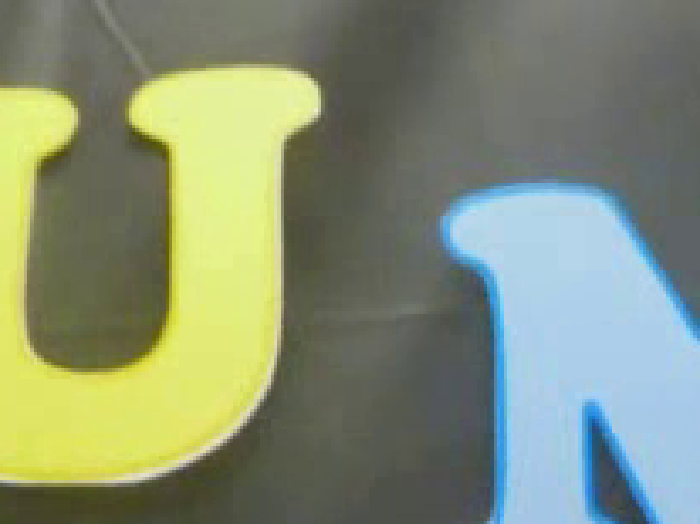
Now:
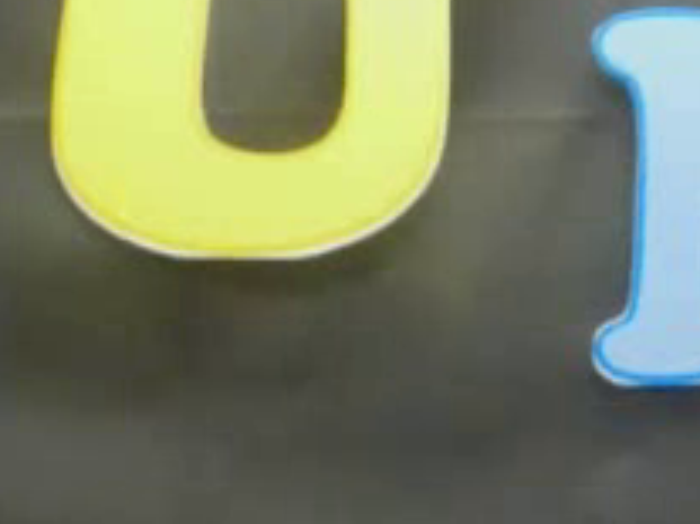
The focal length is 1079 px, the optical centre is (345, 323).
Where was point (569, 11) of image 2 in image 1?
[418, 194]
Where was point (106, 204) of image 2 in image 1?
out of view
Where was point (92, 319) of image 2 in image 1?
out of view
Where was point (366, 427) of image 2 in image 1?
out of view
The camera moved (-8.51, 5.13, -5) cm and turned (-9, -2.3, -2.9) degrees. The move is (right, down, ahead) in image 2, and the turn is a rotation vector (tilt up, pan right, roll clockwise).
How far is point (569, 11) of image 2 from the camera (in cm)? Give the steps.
In image 1: (418, 194)
Lens distortion: too large to triangulate
Estimated depth ≈ 80.8 cm
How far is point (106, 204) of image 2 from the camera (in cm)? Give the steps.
In image 1: out of view, so can't triangulate
Estimated depth ≈ 79.3 cm
